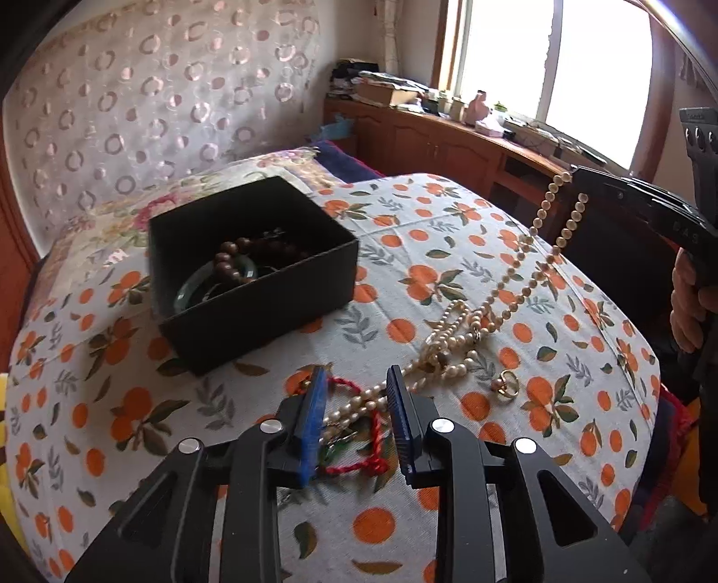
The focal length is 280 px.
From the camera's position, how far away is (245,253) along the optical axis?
0.196 metres

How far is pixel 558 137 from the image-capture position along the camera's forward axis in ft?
3.270

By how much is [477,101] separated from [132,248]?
172.5cm

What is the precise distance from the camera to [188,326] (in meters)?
0.122

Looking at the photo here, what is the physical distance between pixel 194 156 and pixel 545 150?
217.8 cm

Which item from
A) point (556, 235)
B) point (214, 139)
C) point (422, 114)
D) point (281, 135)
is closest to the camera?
point (556, 235)

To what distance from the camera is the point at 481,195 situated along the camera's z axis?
1.191m

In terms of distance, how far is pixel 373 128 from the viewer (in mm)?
1525

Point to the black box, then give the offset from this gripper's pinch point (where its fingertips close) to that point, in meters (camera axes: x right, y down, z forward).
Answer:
[269, 292], offset (-0.048, -0.042, 0.014)

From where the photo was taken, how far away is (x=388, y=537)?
0.103 metres

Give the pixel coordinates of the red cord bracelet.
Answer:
(372, 430)

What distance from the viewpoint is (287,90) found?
150.0 centimetres

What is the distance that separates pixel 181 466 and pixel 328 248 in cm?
16.3

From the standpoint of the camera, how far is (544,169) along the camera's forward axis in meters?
0.869

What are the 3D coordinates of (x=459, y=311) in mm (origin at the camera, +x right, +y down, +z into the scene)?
(80, 5, 210)

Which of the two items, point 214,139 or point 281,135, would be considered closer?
point 214,139

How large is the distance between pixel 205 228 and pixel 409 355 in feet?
0.642

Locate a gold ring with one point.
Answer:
(504, 388)

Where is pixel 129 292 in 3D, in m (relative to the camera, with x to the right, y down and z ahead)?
(-0.212, -0.012, 0.190)

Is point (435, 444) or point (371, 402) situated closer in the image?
point (435, 444)

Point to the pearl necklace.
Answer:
(453, 340)

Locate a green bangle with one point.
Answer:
[210, 282]
